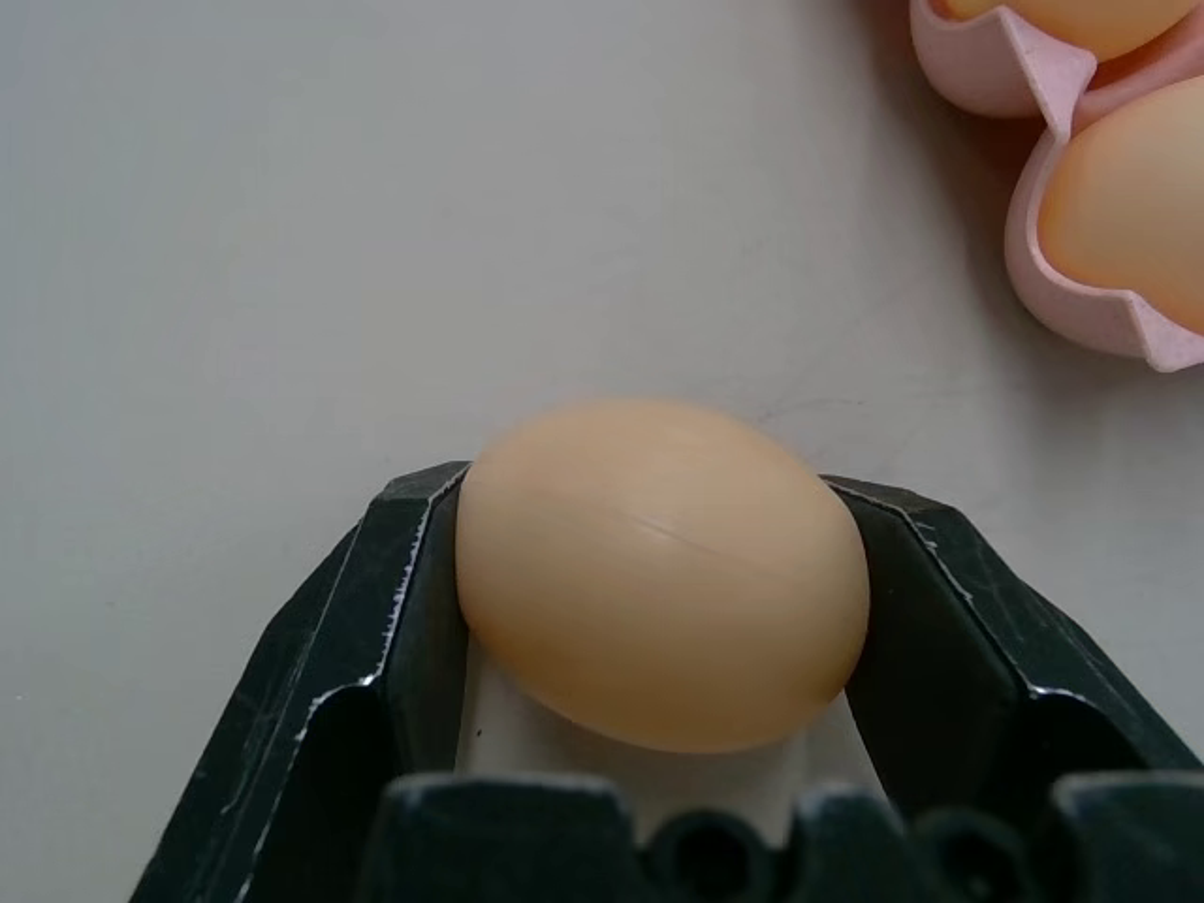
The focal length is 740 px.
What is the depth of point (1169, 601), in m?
0.112
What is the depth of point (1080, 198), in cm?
10.6
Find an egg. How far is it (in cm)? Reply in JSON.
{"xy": [661, 569], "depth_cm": 7.1}
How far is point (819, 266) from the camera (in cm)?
12.9
